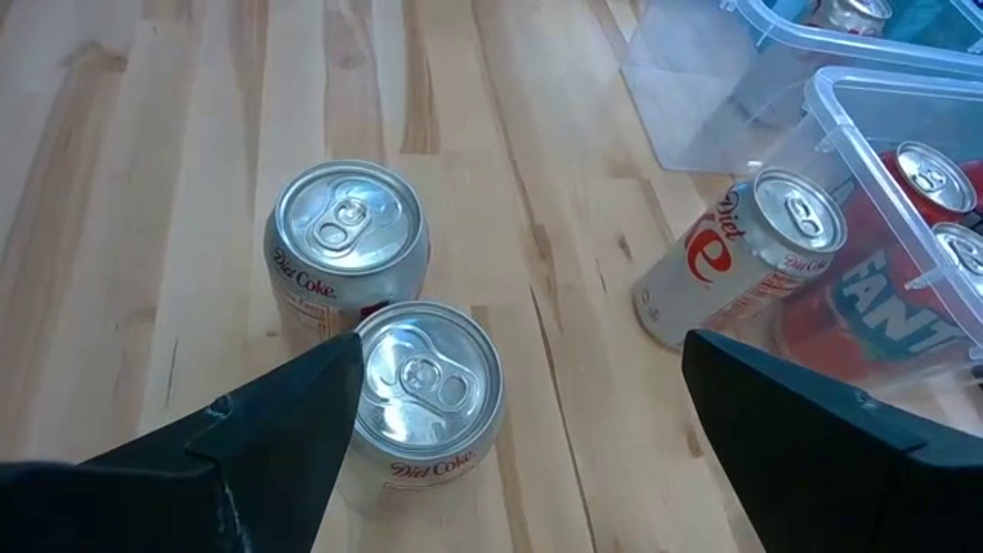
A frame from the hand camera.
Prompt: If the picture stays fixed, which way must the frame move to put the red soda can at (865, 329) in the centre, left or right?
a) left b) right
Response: b)

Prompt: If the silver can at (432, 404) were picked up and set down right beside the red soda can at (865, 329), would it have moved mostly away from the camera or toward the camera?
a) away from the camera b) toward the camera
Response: a)

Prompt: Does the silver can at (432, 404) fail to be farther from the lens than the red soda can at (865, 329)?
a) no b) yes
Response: b)

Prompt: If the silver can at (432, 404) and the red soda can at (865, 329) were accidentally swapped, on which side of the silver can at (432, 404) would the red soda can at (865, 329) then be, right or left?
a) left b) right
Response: a)

